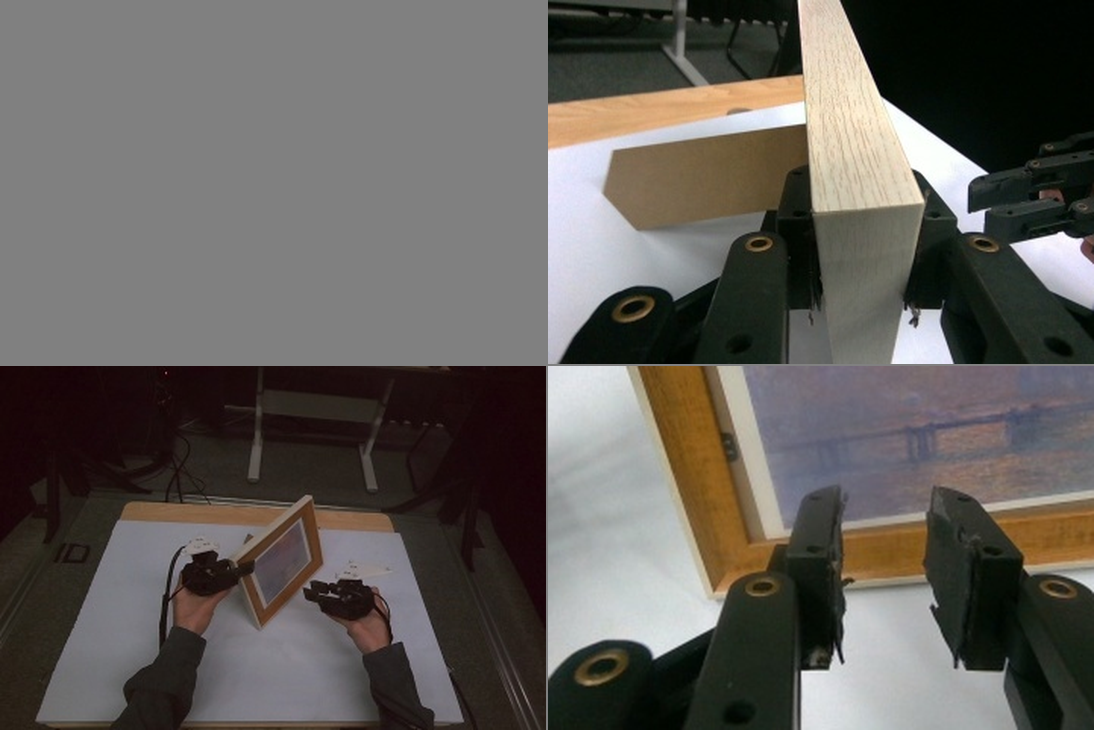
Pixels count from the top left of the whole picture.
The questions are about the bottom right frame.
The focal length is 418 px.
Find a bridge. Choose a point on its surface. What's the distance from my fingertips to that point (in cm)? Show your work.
Where the fingertips would meet: pixel (877, 527), depth ≈ 11.2 cm
Bridge: pixel (972, 422), depth ≈ 18.4 cm
Forward = object depth − fingertip depth = 18.4 − 11.2 = 7.2 cm
Right of the fingertips ≈ 4.8 cm
Down from the fingertips ≈ -4.2 cm
Distance = √(forward² + right² + down²) = √(7.2² + 4.8² + (-4.2)²) = 9.6 cm
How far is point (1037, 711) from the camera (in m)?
0.06
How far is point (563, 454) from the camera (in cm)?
33.0
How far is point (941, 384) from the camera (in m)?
0.18
